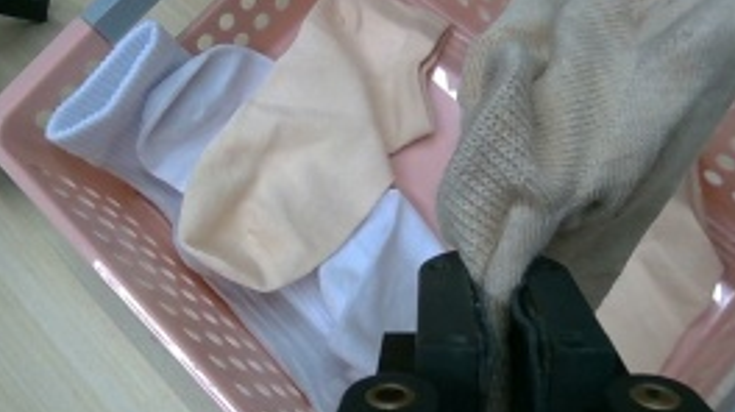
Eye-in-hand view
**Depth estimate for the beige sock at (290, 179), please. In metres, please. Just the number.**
0.288

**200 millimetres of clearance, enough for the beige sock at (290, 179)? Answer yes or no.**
yes

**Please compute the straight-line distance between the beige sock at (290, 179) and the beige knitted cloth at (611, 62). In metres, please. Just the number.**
0.219

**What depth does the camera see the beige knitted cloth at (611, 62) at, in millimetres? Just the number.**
91

